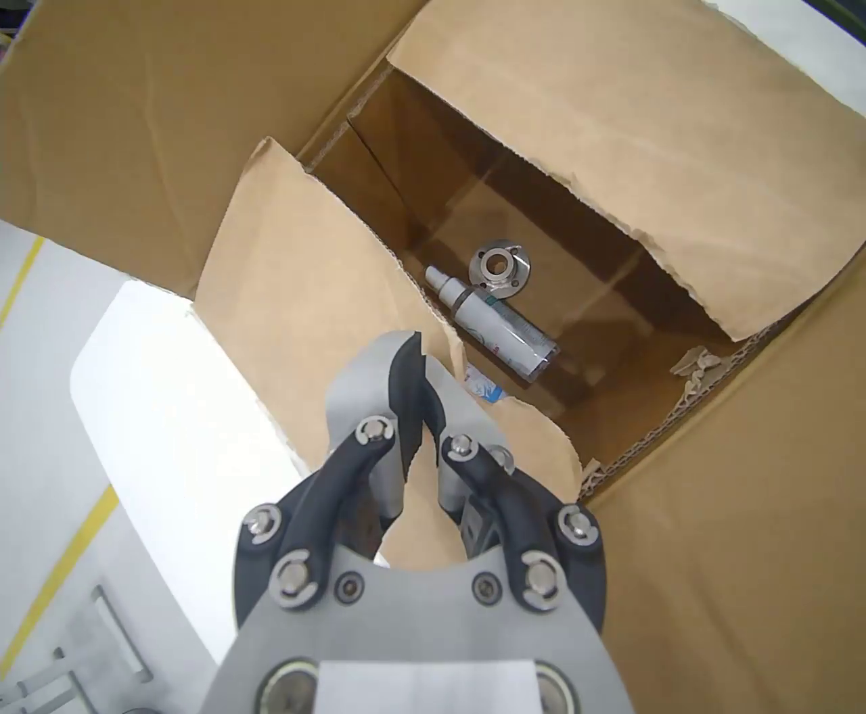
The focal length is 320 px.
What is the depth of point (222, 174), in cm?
17.0
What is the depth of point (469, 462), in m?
0.082
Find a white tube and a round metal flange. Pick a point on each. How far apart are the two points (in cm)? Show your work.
White tube: pixel (490, 320), depth ≈ 27.1 cm
Round metal flange: pixel (500, 267), depth ≈ 30.2 cm
Offset across the image ≈ 5.6 cm
Depth offset = 30.2 - 27.1 = 3.1 cm
Straight-line distance = √(offset across the image² + depth offset²) = √(5.6² + 3.1²) = 6.4 cm
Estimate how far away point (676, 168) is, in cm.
12.3
